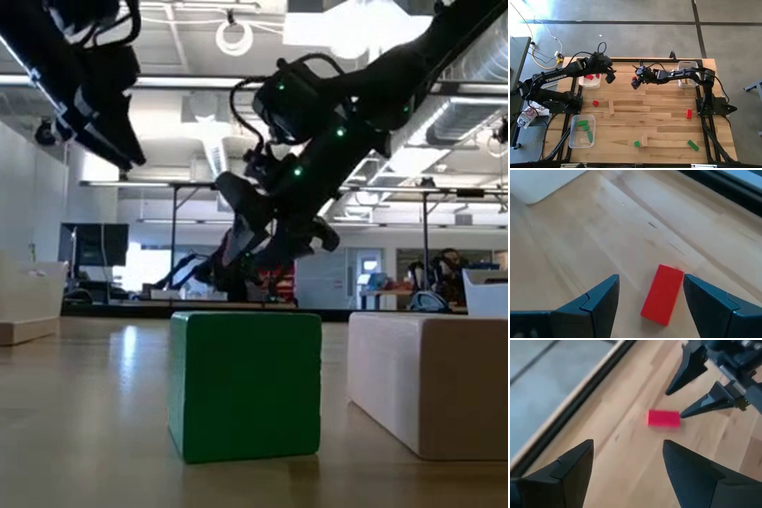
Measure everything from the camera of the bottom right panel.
The gap between the jaw tips and the red block seen at column 663, row 418 is about 22 centimeters.
